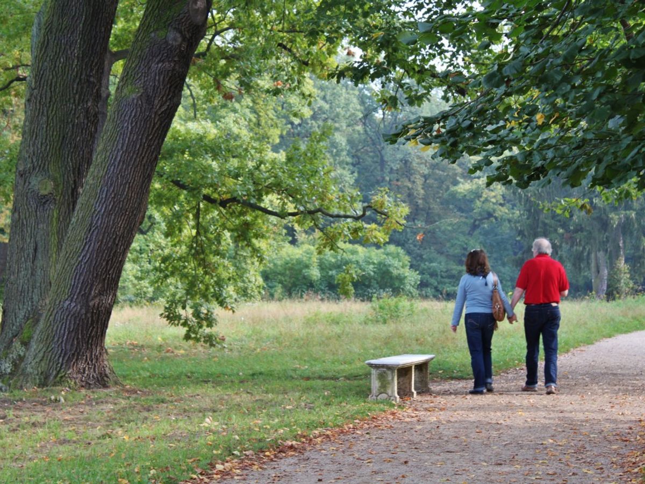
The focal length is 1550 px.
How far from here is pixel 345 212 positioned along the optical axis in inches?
1246

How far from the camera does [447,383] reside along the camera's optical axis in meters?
23.5

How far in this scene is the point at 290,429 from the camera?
14.8 m

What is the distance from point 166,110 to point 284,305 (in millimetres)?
32959

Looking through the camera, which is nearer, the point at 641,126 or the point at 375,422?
the point at 641,126

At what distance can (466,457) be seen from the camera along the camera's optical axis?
12.7 meters

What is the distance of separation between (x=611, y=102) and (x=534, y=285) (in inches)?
492

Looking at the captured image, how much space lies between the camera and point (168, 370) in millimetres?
28109

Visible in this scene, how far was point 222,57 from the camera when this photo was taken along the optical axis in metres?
30.9

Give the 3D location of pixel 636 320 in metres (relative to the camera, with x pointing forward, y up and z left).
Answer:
(50.50, -2.55, -10.23)

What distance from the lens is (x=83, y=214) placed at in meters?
19.0

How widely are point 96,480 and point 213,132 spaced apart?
125 feet

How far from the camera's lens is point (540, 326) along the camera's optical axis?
2022 cm

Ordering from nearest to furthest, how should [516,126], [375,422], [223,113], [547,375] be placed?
1. [516,126]
2. [375,422]
3. [547,375]
4. [223,113]

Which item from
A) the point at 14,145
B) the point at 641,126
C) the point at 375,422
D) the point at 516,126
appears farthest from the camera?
the point at 14,145

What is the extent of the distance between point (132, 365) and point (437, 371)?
6.81 m

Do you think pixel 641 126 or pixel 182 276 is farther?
pixel 182 276

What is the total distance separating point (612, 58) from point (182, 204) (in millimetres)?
24075

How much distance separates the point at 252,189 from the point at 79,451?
54.0 ft

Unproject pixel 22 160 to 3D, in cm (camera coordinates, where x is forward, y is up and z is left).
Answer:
(2081, 109, 403)

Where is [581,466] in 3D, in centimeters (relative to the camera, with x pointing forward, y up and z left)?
(1188, -172, -199)

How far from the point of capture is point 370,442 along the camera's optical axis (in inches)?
552

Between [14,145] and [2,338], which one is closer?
[2,338]
